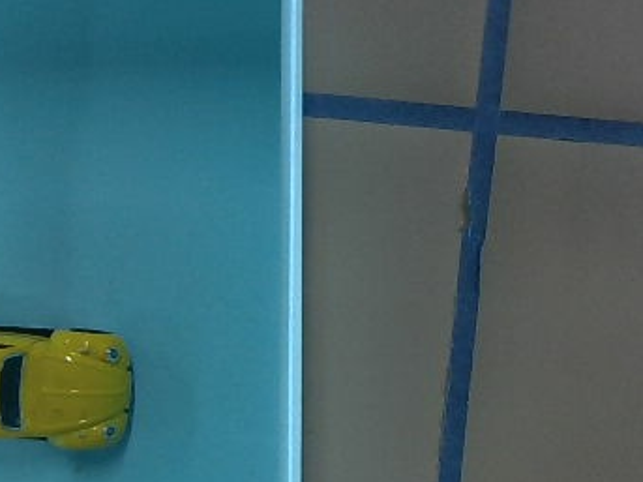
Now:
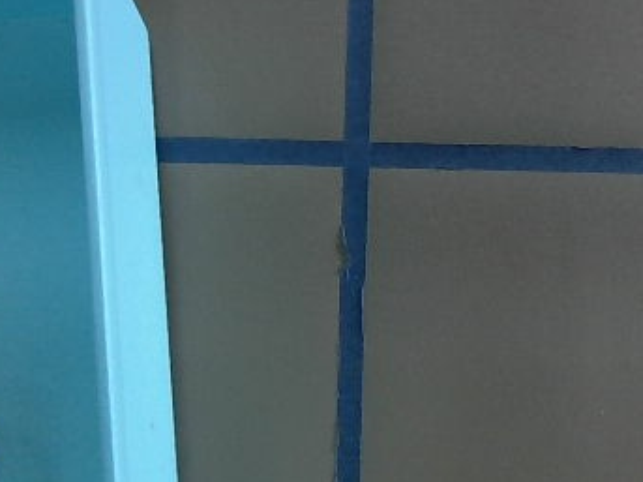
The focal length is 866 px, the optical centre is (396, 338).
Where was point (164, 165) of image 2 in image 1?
[307, 119]
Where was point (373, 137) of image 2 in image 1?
[503, 106]
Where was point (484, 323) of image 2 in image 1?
[592, 287]
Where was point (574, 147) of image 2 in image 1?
out of view
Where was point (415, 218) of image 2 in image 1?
[536, 185]
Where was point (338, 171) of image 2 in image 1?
[468, 136]
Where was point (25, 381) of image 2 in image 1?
[168, 311]
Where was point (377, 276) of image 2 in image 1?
[497, 237]
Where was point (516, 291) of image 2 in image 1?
[625, 260]
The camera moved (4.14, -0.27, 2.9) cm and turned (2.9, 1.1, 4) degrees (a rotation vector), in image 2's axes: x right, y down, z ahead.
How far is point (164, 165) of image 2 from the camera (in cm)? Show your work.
In image 1: (307, 119)
Lens distortion: small
Corrected for the turn = (307, 119) rotated by (-2.9, -1.1, -4) degrees = (278, 172)
Shift in x = 278 - 164 = 114 px
Pixels from centre = 278 - 396 = -118 px
Depth = (focal length × move right - pixels from centre × move ahead) / shift = (866 × 4.14 - (-118) × 2.9) / 114 = (3585.24 - (-342.2)) / 114 = 3927.44 / 114 = 34.5 cm
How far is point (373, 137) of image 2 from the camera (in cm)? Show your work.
In image 1: (503, 106)
Lens distortion: small
Corrected for the turn = (503, 106) rotated by (-2.9, -1.1, -4) degrees = (470, 147)
Shift in x = 470 - 373 = 97 px
Pixels from centre = 470 - 396 = 74 px
Depth = (focal length × move right - pixels from centre × move ahead) / shift = (866 × 4.14 - 74 × 2.9) / 97 = (3585.24 - 214.6) / 97 = 3370.64 / 97 = 34.7 cm
